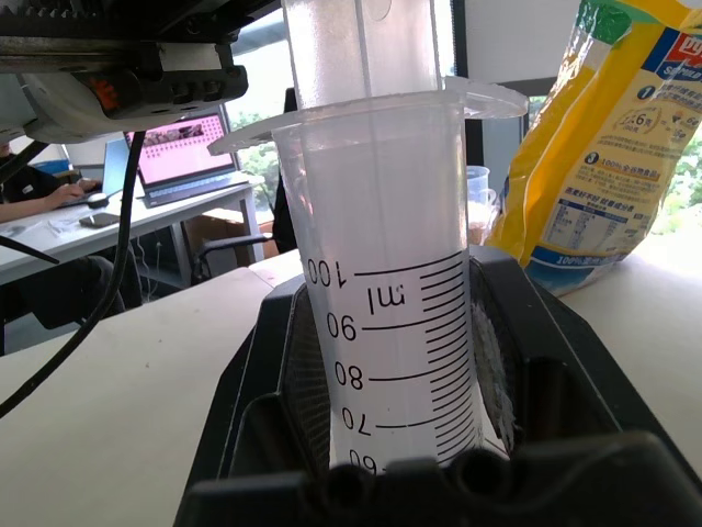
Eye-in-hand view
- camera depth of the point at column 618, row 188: 13.3 in
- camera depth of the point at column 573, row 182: 13.7 in
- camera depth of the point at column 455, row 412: 3.4 in
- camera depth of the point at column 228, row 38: 4.7 in
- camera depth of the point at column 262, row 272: 21.7 in
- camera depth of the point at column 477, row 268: 3.2 in
